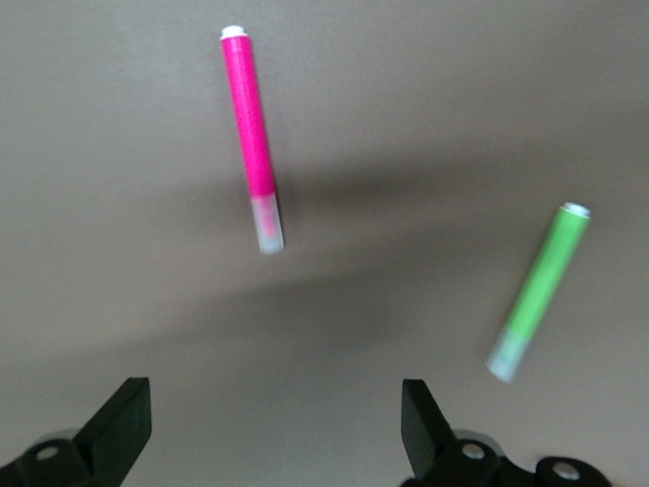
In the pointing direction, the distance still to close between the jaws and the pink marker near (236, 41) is 0.08 m.
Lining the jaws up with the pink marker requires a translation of 0.03 m to the left and 0.15 m up.
